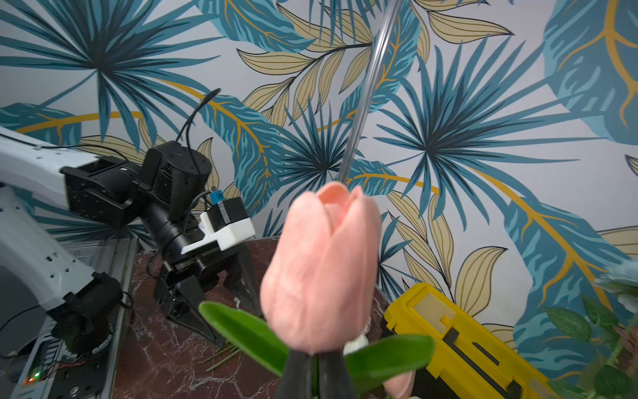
Input: How far are the surface at (224, 82) and the coral-pink tulip at pixel (321, 270) from each other?
Output: roughly 27.2 inches
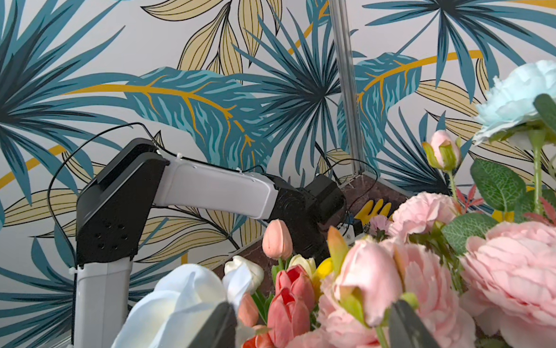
Input: How far are the surface at (330, 156) and the surface at (343, 180) from each other?
Output: roughly 4.1 inches
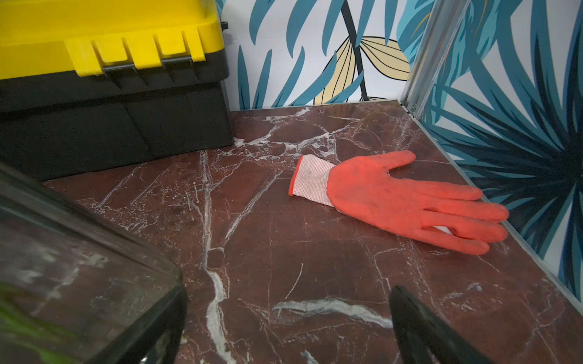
Input: How far are the surface at (481, 131) and the surface at (514, 207) from each other?
Output: roughly 4.4 inches
